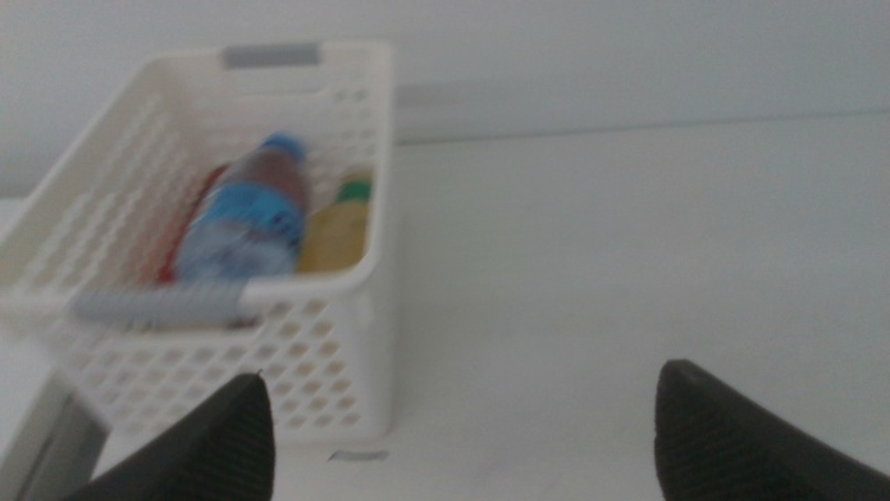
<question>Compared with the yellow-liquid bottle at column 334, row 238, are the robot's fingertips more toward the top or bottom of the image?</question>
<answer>Bottom.</answer>
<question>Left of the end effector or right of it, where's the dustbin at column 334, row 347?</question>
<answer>Left.</answer>
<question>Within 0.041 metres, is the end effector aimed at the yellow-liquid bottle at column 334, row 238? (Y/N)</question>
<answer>N.</answer>
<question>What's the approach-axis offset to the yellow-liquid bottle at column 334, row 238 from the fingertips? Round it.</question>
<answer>29 centimetres.</answer>
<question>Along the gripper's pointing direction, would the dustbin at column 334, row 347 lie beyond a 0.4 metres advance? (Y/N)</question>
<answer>N.</answer>
